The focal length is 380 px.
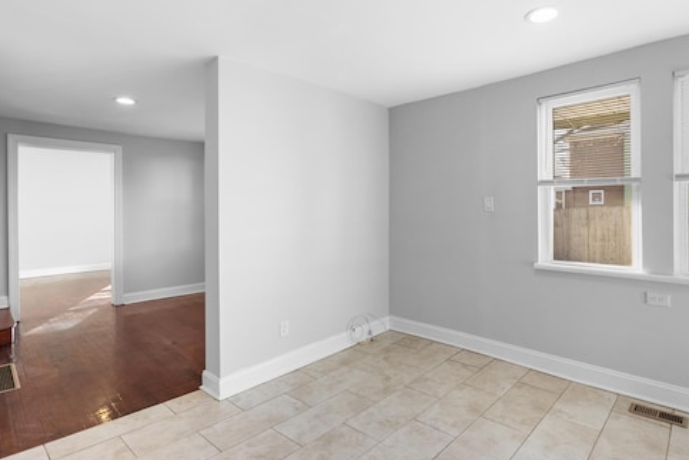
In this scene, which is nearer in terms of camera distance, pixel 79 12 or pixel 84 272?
pixel 79 12

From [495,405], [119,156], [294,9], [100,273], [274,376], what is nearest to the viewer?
[294,9]

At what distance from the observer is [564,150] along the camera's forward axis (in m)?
2.95

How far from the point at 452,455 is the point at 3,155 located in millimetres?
6013

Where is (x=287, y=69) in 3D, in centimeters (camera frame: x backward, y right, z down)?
(-310, -45, -132)

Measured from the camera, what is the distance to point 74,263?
9.04 meters

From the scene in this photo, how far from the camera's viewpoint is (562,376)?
2.97m

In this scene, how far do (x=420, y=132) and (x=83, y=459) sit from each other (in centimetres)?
353

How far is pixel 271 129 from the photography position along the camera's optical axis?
318 centimetres

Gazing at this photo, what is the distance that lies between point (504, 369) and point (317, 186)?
2.27 m

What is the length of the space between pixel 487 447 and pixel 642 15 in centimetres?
269

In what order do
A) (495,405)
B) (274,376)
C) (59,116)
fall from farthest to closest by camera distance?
1. (59,116)
2. (274,376)
3. (495,405)

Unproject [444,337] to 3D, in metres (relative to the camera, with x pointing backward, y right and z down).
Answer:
(-3.82, 1.02, 1.06)

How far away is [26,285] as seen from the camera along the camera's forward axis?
7.75 metres

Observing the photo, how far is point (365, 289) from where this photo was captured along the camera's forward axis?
4.11 meters

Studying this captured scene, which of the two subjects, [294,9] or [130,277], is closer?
[294,9]

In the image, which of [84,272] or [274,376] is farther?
[84,272]

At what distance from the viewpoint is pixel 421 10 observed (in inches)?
82.1

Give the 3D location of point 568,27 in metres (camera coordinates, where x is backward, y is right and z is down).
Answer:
(-2.20, 1.43, -1.28)

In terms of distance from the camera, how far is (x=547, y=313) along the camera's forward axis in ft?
10.0

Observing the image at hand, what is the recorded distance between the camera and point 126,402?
301 cm

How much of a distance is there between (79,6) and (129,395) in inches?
103

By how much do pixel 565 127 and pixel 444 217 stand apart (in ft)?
4.45
